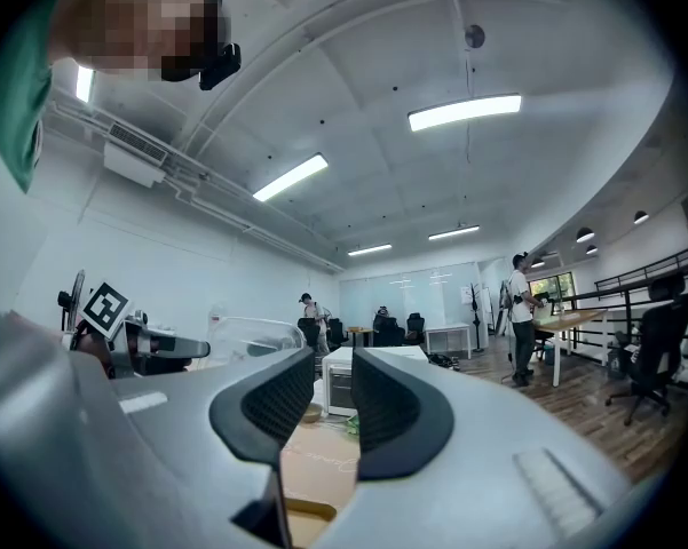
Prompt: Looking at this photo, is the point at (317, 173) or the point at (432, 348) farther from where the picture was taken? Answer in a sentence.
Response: I think the point at (432, 348).

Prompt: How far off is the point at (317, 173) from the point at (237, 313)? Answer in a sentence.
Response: I get 2.97 metres.

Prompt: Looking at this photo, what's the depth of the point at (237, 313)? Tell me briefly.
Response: Maybe 2.80 metres.

